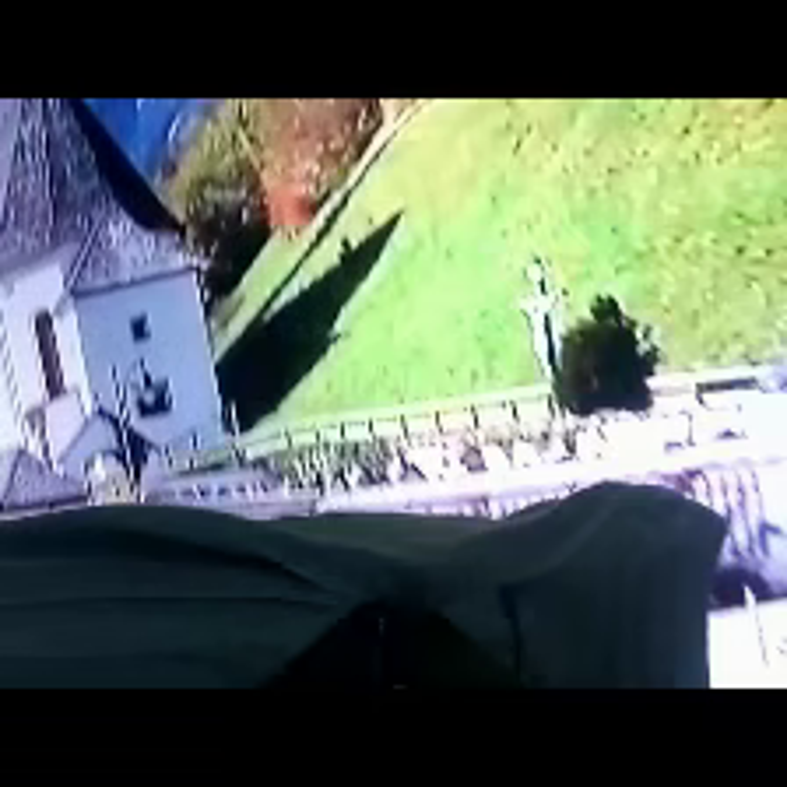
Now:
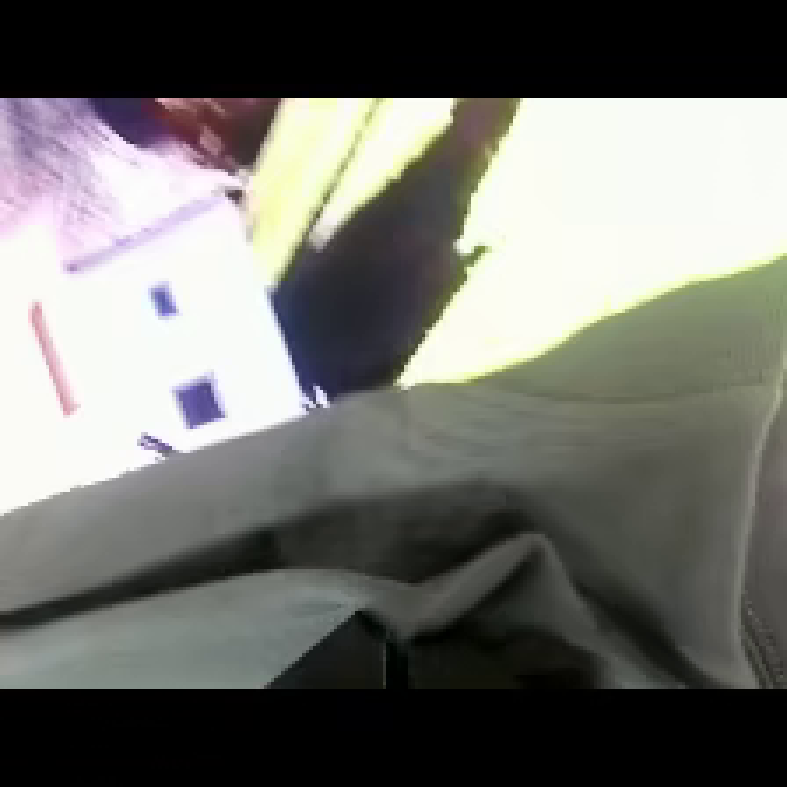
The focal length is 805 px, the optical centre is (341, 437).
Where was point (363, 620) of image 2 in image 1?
moved
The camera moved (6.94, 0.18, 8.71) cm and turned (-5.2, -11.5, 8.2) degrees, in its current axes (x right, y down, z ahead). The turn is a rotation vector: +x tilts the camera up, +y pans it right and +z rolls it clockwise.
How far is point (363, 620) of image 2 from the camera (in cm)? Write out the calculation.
In image 1: it moved, so can't triangulate
Depth ≈ 17.3 cm
